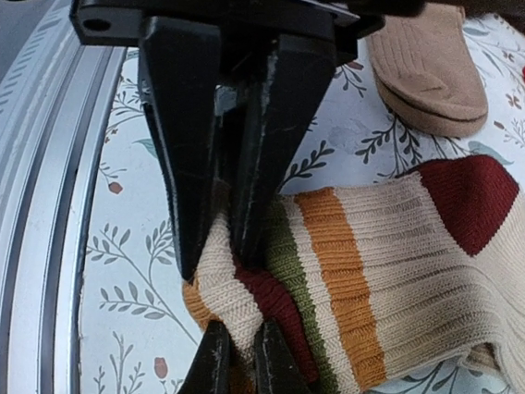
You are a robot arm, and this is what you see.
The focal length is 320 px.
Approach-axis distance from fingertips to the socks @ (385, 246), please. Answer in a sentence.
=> The along-axis distance from the fingertips to the socks @ (385, 246) works out to 2.3cm.
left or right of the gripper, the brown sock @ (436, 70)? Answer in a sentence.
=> In the photo, the brown sock @ (436, 70) is found to the right of the gripper.
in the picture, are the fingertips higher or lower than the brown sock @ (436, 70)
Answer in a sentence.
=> The fingertips are lower in the picture.
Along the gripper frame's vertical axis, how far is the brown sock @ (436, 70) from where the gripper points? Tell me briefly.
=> It's 7.4cm up in the gripper's frame.
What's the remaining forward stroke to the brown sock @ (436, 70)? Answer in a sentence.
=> The axial distance from the jaws to the brown sock @ (436, 70) is 10.8cm.
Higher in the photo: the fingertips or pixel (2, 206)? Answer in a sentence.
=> In the photo, pixel (2, 206) appears higher than the fingertips.
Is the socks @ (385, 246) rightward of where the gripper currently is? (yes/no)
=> yes
